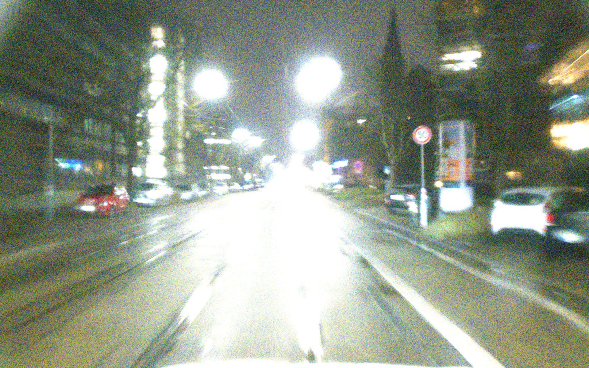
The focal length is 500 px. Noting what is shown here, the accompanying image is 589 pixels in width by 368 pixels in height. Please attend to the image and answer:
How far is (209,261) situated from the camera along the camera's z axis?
933 centimetres

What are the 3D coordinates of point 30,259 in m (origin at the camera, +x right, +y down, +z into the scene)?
(-5.17, 1.43, 9.51)

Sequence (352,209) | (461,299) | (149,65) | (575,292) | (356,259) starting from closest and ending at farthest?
(461,299) < (575,292) < (356,259) < (149,65) < (352,209)

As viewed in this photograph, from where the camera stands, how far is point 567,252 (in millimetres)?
9516

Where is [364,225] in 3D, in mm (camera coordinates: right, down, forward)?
(2411, 1566, 18382)

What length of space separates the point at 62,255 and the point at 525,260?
9404 mm

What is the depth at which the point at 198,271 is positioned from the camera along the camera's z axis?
8277 mm

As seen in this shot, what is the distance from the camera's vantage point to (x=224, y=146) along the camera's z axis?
68412mm

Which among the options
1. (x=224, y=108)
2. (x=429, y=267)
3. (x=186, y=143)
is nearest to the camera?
(x=429, y=267)

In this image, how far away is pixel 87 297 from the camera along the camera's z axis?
6490 mm

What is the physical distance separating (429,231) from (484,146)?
12.4 feet

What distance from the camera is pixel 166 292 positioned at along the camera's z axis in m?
6.73

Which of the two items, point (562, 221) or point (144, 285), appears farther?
point (562, 221)

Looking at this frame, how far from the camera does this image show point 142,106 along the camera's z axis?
27.8 m

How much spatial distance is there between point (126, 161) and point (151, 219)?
950 cm

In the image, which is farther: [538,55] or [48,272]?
[538,55]

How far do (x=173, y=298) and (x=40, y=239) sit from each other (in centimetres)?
878

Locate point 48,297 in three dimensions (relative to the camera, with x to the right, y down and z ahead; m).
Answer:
(-3.30, 1.46, 6.52)

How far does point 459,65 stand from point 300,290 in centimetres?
1442

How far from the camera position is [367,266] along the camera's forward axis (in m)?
9.05

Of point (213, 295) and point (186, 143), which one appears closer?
point (213, 295)

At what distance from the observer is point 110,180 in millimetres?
36710

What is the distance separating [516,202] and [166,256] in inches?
347
